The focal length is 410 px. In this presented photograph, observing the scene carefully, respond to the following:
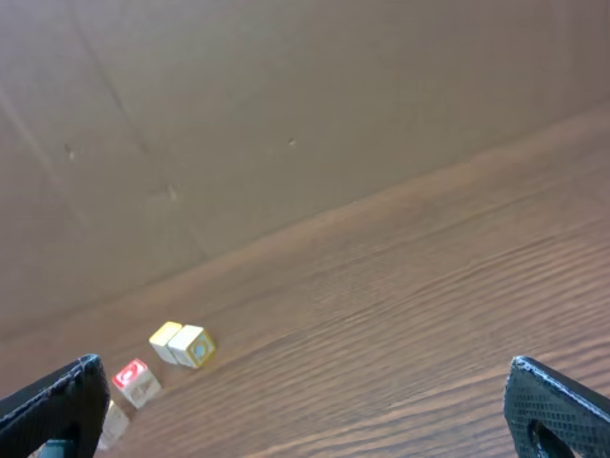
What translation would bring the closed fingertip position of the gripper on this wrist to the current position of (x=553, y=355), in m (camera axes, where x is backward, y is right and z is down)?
(-0.185, 0.170, 0.052)

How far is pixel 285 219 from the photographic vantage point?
25.21 inches

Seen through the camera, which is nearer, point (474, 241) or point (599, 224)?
point (599, 224)

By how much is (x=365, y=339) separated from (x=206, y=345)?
169 millimetres

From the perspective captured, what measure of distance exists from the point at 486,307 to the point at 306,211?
1.126 feet

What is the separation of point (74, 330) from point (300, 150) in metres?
0.434

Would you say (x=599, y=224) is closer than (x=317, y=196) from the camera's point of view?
Yes

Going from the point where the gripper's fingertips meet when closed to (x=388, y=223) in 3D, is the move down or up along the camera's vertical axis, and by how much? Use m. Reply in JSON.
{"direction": "up", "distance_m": 0.042}

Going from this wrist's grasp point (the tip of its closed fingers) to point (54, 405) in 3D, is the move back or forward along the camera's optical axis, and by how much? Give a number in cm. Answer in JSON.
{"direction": "back", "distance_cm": 2.0}

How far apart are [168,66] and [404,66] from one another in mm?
319

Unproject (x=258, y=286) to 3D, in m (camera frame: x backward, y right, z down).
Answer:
(-0.517, -0.058, 0.072)

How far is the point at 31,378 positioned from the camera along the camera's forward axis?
1.773 feet

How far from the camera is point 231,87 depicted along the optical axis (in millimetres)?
559

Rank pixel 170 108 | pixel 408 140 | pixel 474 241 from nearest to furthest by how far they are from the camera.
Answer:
pixel 474 241 < pixel 170 108 < pixel 408 140

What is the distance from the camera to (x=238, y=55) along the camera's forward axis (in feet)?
1.787

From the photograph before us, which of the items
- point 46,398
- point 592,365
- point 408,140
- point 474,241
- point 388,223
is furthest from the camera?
point 408,140

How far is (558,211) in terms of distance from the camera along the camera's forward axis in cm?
41.4

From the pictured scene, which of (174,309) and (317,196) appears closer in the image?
(174,309)

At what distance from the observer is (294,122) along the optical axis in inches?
22.99

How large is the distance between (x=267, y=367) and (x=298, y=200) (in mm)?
301

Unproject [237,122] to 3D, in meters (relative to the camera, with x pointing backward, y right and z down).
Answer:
(-0.579, -0.096, -0.149)

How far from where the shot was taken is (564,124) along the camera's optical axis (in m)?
0.579

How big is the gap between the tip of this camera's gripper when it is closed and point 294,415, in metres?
0.254

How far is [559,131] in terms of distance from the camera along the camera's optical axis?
56.6cm

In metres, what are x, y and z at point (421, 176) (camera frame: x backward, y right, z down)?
(-0.614, 0.173, -0.079)

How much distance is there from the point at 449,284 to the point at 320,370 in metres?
0.143

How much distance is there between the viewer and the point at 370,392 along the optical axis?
313mm
